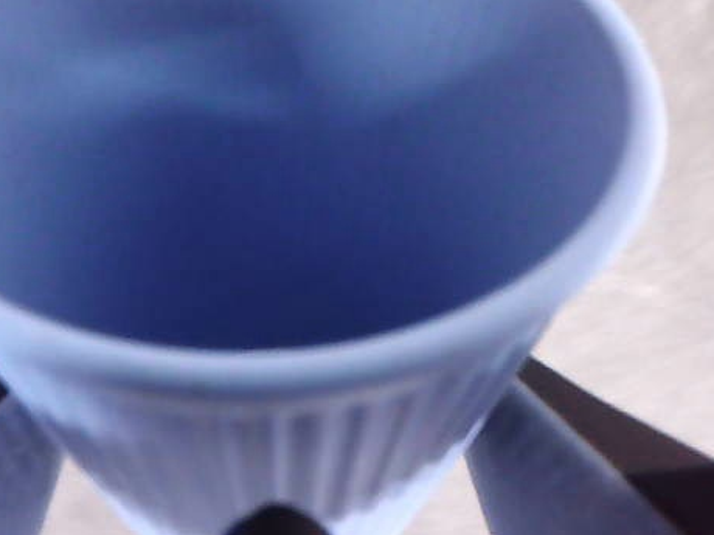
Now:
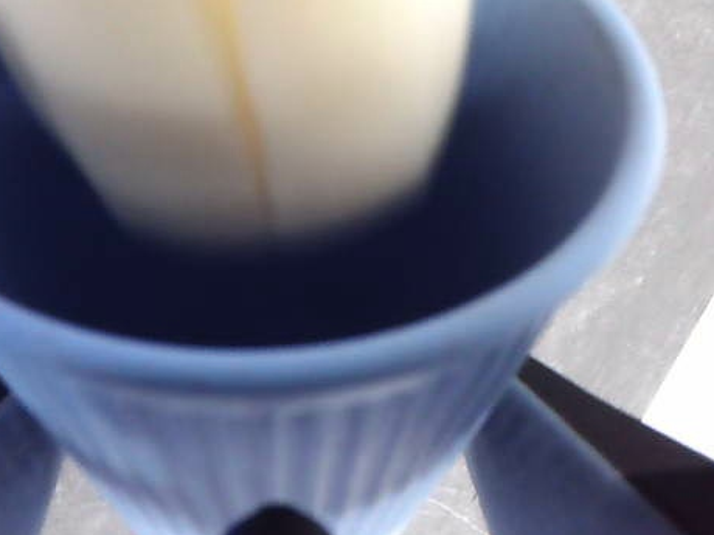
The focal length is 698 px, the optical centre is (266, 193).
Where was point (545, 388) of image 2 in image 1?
on the gripper
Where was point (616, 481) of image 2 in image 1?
on the gripper
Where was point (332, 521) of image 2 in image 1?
moved
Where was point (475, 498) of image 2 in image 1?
on the gripper
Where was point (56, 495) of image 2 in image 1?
on the gripper
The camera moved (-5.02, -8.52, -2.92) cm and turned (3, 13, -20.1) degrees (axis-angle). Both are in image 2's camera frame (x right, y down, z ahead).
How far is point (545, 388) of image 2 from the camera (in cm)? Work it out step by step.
Same point in image 1: it moves with the camera, so can't triangulate
Estimated depth ≈ 8.8 cm
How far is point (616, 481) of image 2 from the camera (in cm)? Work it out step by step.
Same point in image 1: it moves with the camera, so can't triangulate
Estimated depth ≈ 5.8 cm
